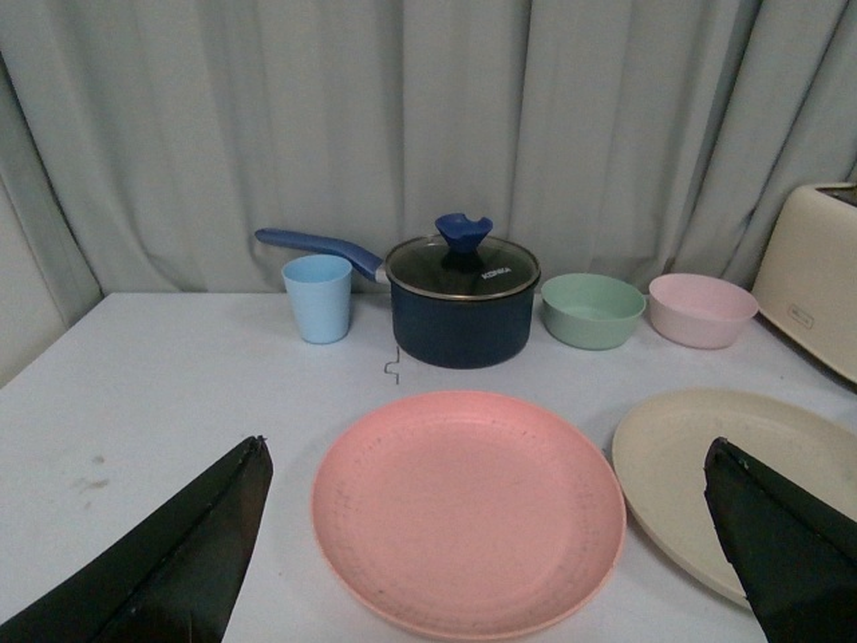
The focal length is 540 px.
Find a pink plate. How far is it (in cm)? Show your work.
Pixel: (469, 512)
Edges: (312, 515), (624, 515)
Size in pixels = 624 - 312 = 312 px
Real size ~ 22.1 cm
Depth = focal length * real size / size in pixels = 540 * 22.1 / 312 = 38.2 cm
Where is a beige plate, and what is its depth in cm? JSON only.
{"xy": [662, 441], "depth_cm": 46.6}
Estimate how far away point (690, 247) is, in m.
0.670
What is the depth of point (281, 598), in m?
0.349
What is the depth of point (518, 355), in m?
0.602
